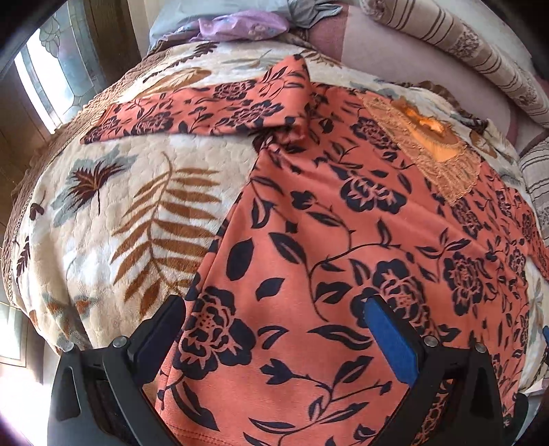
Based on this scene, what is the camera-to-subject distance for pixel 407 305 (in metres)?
0.140

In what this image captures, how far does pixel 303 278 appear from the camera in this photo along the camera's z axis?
0.520 ft

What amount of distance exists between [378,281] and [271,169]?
14.5 centimetres

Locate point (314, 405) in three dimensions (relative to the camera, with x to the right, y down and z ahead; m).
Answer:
(0.029, 0.123, 0.114)

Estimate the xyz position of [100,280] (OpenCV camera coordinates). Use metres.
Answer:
(-0.154, 0.039, 0.136)

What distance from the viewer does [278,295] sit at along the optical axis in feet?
0.499

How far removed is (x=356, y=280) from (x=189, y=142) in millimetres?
238

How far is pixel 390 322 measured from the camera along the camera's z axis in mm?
81

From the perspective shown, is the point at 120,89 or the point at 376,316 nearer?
the point at 376,316

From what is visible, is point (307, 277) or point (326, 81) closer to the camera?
point (307, 277)

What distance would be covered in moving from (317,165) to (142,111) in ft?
0.980

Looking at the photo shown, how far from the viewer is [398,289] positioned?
0.148 metres

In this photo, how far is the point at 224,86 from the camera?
0.941 feet

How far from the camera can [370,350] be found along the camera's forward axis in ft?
0.441

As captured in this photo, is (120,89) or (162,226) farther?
(120,89)

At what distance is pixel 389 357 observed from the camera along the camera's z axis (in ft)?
0.245

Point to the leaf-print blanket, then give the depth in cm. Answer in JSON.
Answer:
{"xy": [113, 213], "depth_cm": 16.9}

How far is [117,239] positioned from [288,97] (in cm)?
24.2

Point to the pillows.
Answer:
[456, 45]
